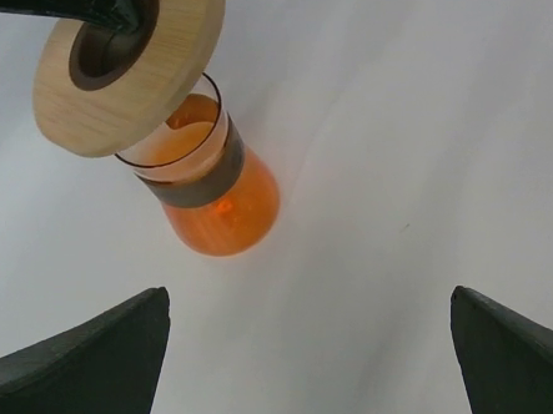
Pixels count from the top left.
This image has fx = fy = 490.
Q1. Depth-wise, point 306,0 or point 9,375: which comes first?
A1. point 9,375

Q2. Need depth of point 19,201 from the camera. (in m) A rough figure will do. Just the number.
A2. 0.45

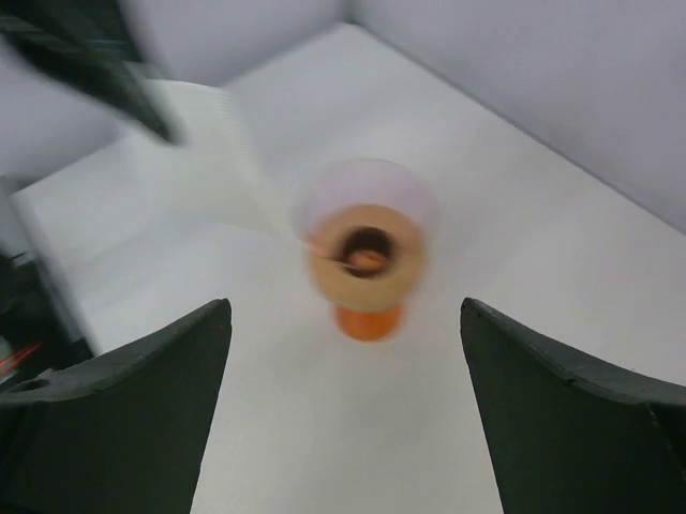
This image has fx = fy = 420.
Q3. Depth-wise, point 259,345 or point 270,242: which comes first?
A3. point 259,345

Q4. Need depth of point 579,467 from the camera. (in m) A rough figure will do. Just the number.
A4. 0.07

